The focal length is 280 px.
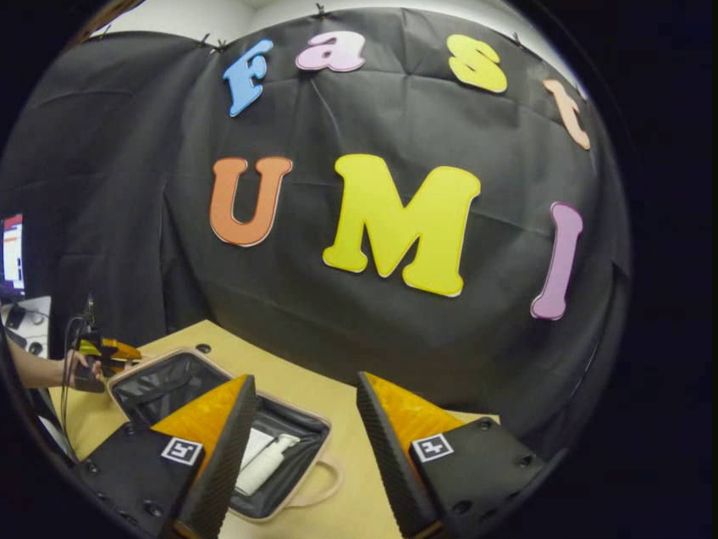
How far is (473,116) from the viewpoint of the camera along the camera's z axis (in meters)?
0.58

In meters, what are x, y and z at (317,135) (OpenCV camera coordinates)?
(-0.101, -0.465, 0.751)

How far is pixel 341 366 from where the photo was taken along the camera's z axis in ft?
2.76

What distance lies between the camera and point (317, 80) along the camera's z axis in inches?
27.90

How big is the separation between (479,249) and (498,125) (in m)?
0.38

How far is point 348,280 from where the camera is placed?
2.577 feet

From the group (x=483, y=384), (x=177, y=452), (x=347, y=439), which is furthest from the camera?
(x=483, y=384)

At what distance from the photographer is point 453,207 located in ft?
2.13

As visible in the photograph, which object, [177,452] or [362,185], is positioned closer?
[177,452]

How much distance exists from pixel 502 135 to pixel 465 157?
5.44 inches

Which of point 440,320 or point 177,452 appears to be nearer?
point 177,452

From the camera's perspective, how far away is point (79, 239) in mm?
539

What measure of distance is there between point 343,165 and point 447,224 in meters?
0.33

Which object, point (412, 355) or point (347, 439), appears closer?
point (347, 439)

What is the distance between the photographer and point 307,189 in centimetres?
79.4

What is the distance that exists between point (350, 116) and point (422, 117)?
0.21 m

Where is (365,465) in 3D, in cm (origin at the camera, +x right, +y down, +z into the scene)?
(4.2, 45.5, 44.1)

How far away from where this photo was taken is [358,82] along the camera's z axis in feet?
2.19

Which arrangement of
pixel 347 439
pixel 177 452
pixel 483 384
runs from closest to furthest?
1. pixel 177 452
2. pixel 347 439
3. pixel 483 384

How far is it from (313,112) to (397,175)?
0.36 metres

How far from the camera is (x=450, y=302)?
2.258 feet

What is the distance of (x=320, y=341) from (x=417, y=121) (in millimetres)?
794

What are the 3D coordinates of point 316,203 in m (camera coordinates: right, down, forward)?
(-0.118, -0.221, 0.790)
